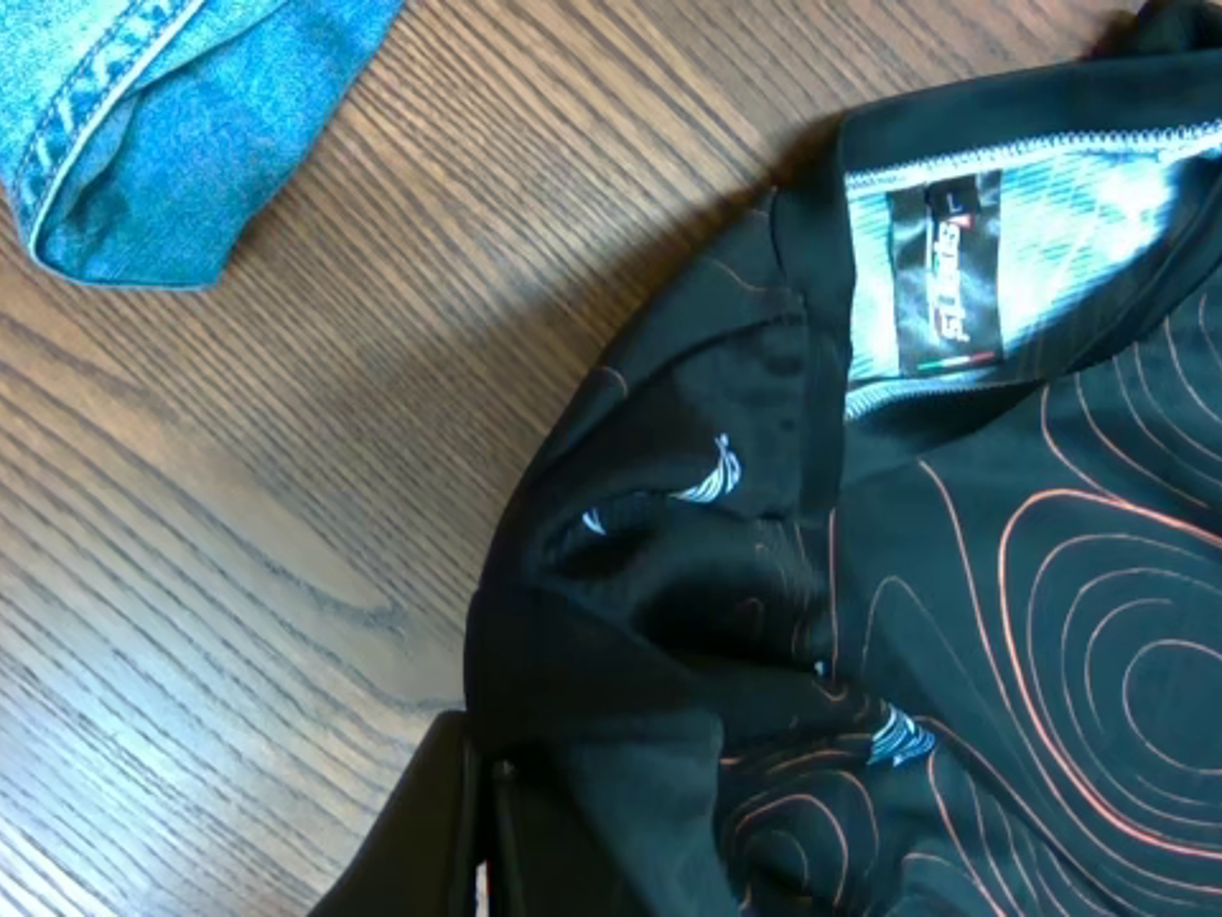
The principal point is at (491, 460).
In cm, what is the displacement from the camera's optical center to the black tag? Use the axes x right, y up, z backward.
(12.0, 6.5, -21.8)
